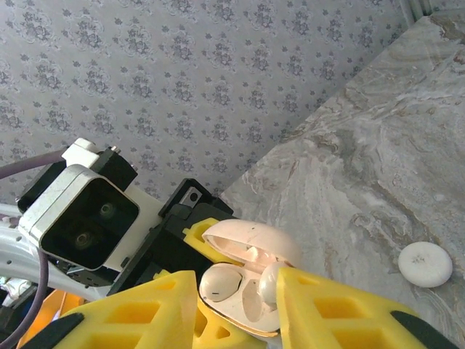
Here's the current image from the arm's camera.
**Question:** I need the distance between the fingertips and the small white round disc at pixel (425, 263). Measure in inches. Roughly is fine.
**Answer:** I'd put it at 12 inches.

